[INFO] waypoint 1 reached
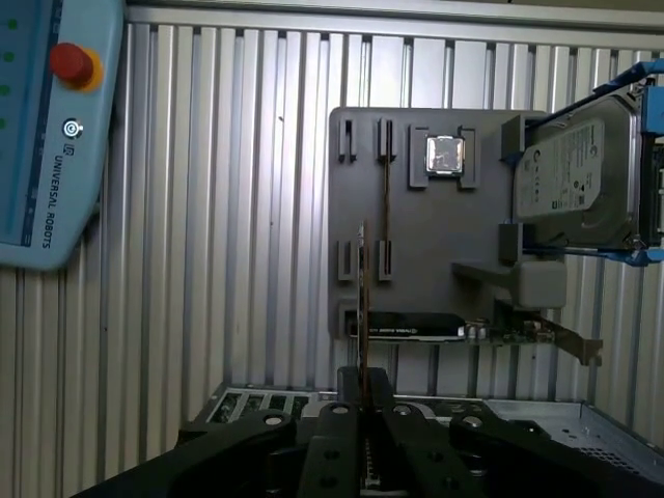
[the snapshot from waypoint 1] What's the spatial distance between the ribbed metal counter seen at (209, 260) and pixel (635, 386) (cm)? Approx. 43.3 cm.
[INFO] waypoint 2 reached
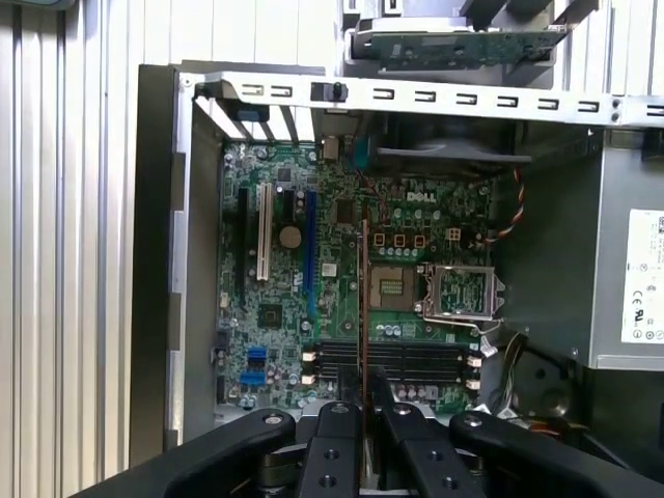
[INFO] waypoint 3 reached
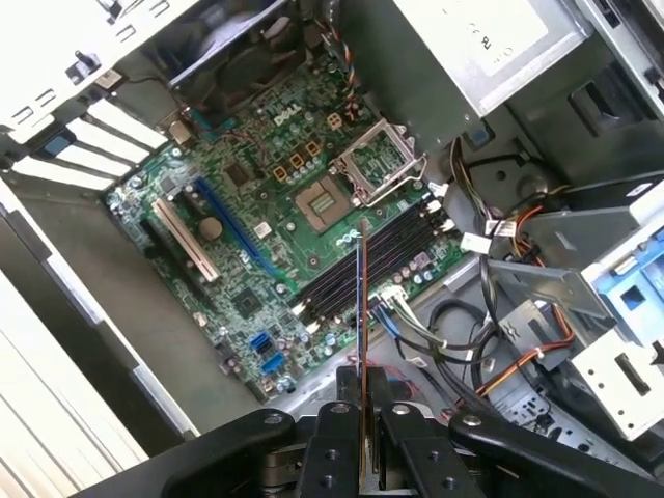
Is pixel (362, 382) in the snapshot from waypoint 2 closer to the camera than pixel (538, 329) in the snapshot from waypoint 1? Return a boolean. True
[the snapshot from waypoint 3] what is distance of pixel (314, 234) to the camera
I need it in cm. Approx. 37.3 cm.
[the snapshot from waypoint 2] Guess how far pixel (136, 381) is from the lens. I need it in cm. Approx. 22.2 cm.
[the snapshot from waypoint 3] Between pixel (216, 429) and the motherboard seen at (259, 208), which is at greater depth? The motherboard seen at (259, 208).
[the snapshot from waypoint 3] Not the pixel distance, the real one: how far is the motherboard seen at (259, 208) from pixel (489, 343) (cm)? Approx. 24.6 cm.
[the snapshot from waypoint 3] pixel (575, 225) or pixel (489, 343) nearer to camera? Pixel (575, 225).
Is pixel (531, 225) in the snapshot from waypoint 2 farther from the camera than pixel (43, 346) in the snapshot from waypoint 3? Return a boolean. False
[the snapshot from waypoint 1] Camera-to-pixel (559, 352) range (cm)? Approx. 39.8 cm.
